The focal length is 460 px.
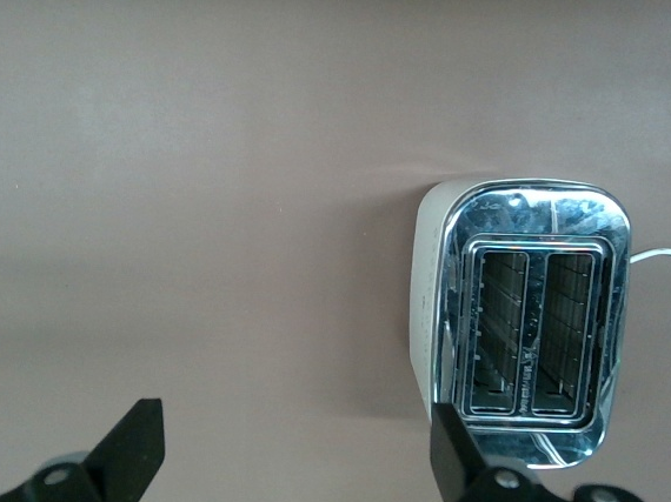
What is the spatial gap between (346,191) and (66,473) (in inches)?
17.92

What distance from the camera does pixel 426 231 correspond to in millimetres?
448

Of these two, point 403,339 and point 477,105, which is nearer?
point 477,105

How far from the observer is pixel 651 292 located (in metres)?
0.542

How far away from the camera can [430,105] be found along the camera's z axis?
0.518m

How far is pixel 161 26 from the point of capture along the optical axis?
0.514 meters

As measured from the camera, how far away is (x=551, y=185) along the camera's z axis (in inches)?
14.01

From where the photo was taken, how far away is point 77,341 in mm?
580

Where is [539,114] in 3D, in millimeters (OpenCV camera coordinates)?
(232, -155, 515)

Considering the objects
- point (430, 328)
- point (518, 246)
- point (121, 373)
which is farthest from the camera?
point (121, 373)

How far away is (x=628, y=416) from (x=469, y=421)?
1.036 feet

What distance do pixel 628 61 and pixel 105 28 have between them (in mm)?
593

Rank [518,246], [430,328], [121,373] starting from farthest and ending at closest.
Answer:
[121,373] → [430,328] → [518,246]

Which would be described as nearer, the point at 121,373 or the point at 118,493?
the point at 118,493

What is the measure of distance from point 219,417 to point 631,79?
2.095 feet

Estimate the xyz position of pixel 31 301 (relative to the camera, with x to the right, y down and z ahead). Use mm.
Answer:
(-388, 64, 572)

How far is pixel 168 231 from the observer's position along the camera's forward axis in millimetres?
553

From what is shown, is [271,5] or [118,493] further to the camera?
[271,5]

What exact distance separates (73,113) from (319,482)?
21.92 inches

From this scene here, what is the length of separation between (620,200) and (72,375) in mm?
712

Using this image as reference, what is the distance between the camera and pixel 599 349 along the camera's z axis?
372 millimetres

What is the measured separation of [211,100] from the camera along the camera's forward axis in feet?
1.724

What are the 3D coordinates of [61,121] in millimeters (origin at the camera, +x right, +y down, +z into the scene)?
(-327, -155, 535)
